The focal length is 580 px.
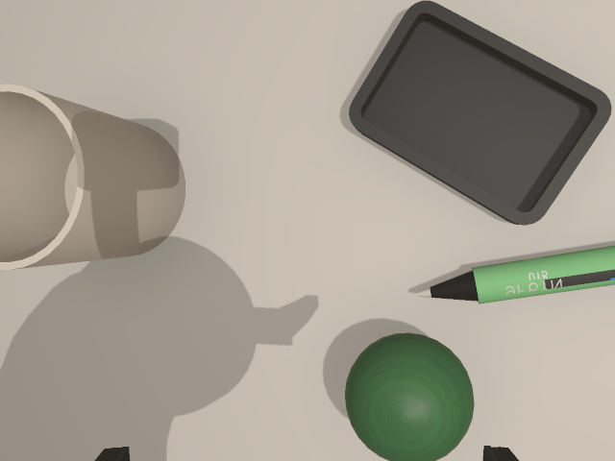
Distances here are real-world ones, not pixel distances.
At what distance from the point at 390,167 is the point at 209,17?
4.97 inches

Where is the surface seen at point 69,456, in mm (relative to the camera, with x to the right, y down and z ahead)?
(-137, 130, 331)

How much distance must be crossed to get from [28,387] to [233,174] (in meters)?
0.176

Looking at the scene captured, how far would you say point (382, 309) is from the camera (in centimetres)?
28.9

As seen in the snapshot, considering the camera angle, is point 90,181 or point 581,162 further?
point 581,162

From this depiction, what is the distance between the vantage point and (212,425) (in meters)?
0.310

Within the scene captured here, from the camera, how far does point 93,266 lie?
1.067 feet

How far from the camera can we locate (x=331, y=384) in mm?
295

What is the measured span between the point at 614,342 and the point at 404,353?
0.338 ft

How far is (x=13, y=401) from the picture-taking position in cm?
33.9

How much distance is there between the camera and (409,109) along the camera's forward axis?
0.281m

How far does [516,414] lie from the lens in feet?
0.902

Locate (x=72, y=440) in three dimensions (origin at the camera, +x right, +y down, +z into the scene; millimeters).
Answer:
(-135, 120, 330)

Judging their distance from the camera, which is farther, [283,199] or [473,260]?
[283,199]

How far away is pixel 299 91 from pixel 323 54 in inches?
0.88

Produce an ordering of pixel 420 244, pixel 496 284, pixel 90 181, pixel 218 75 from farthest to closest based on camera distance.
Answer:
pixel 218 75 > pixel 420 244 > pixel 496 284 > pixel 90 181

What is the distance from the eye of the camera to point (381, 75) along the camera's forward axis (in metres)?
0.272
